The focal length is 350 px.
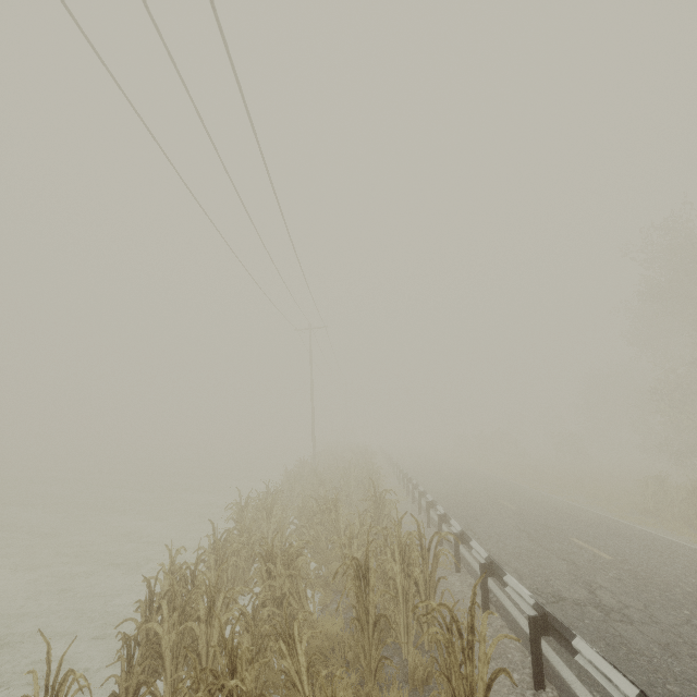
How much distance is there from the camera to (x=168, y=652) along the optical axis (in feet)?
14.8

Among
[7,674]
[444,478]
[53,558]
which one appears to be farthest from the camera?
[444,478]

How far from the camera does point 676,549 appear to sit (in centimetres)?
1022

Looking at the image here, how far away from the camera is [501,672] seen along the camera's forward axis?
11.9 feet

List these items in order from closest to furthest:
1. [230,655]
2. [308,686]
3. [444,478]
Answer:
[230,655]
[308,686]
[444,478]

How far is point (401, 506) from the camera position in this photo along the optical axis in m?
16.1

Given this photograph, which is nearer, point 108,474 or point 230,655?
point 230,655

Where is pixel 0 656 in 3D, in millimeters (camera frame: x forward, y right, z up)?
(6324, -6314, -5583)

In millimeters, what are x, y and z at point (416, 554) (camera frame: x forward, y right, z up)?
(5547, 1083, -3285)

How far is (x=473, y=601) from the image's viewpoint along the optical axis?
3.77 m

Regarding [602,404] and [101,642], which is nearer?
[101,642]

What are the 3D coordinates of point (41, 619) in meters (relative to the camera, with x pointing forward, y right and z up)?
(7.54, -6.63, -5.85)

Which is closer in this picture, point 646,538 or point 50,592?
point 50,592

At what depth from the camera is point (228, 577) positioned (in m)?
7.49

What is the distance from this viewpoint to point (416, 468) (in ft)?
95.6

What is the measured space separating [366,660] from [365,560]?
120 centimetres

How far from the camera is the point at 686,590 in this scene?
7.39 m

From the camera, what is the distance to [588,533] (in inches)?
452
